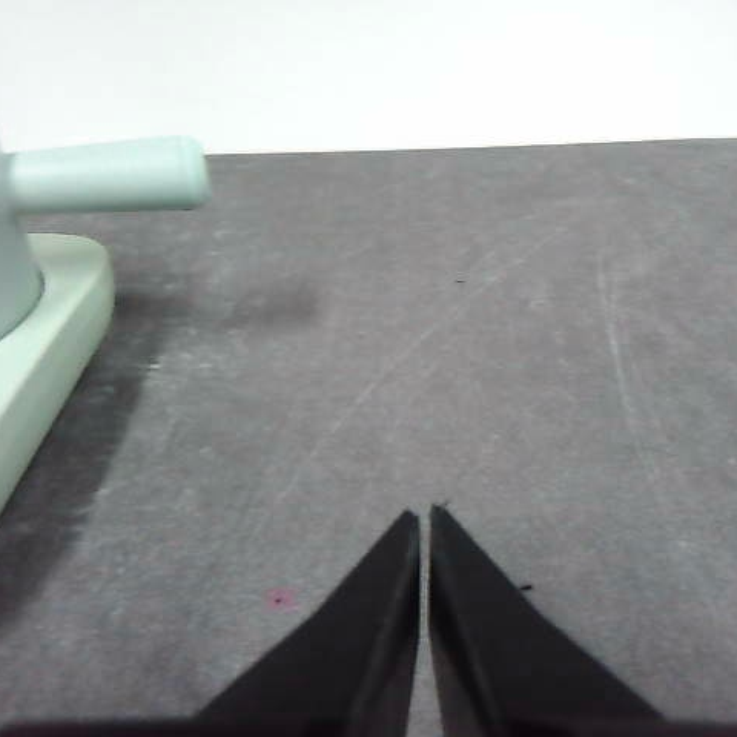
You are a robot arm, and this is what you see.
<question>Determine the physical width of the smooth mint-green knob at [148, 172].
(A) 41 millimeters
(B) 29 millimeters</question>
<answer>(B)</answer>
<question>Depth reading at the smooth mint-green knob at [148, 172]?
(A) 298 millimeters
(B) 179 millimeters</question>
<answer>(A)</answer>
